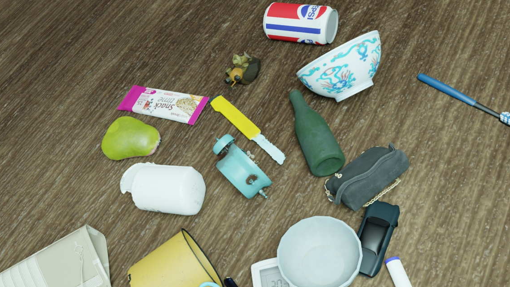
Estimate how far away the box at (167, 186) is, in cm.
67.3
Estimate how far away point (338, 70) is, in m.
0.647
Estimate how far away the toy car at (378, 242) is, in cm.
55.0
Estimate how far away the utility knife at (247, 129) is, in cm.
73.2
